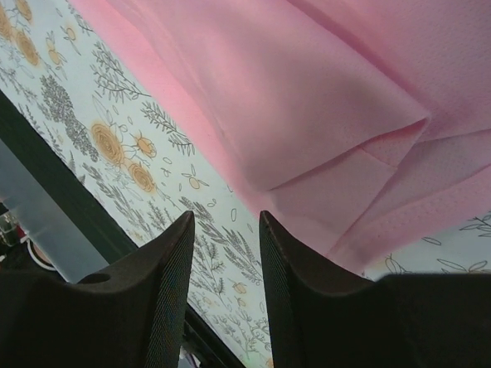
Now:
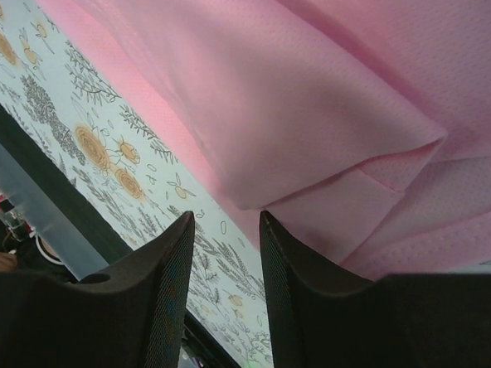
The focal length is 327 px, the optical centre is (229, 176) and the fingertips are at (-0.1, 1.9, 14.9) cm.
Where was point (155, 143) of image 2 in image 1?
[174, 137]
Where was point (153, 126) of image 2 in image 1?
[174, 120]
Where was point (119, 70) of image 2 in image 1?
[148, 69]
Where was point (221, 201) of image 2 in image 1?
[234, 188]
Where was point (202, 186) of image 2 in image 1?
[217, 175]
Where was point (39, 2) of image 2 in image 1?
[73, 8]
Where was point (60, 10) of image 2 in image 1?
[97, 15]
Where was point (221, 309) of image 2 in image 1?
[224, 299]
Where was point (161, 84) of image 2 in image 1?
[189, 81]
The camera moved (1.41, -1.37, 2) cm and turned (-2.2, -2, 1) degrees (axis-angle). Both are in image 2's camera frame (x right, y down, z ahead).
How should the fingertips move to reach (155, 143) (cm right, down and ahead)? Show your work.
Match in image 1: (174, 137)
Lens distortion: small
Without the rotation = (174, 137) rotated by (2.2, 2, -1) degrees = (185, 125)
Parallax in x = 185 - 155 = 30 px
Pixels from centre = 185 - 229 = -44 px
Depth = (focal length * move right - pixels from centre * move ahead) / parallax = (327 * 1.41 - (-44) * 2) / 30 = (461.07 - (-88)) / 30 = 549.07 / 30 = 18.3 cm
Right of the camera = (x - centre x) * depth / focal length = (155 - 229) * 18.3 / 327 = -4.1 cm
Down from the camera = (y - centre y) * depth / focal length = (143 - 176) * 18.3 / 327 = -1.8 cm
Offset = (right, down, depth) - fingertips = (-4.1, -1.8, 18.3) - (-0.1, 1.9, 14.9) = (-4.0, -3.7, 3.4) cm
Would the fingertips close on that exact spot? no
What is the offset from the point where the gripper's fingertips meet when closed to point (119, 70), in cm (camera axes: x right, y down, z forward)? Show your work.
Match in image 1: (148, 69)
Lens distortion: small
Without the rotation = (148, 69) rotated by (2.2, 2, -1) degrees = (157, 57)
Parallax in x = 157 - 119 = 38 px
Pixels from centre = 157 - 229 = -72 px
Depth = (focal length * move right - pixels from centre * move ahead) / parallax = (327 * 1.41 - (-72) * 2) / 38 = (461.07 - (-144)) / 38 = 605.07 / 38 = 15.9 cm
Right of the camera = (x - centre x) * depth / focal length = (119 - 229) * 15.9 / 327 = -5.3 cm
Down from the camera = (y - centre y) * depth / focal length = (70 - 176) * 15.9 / 327 = -5.2 cm
Offset = (right, down, depth) - fingertips = (-5.3, -5.2, 15.9) - (-0.1, 1.9, 14.9) = (-5.2, -7.1, 1.0) cm
Would the fingertips close on that exact spot? no
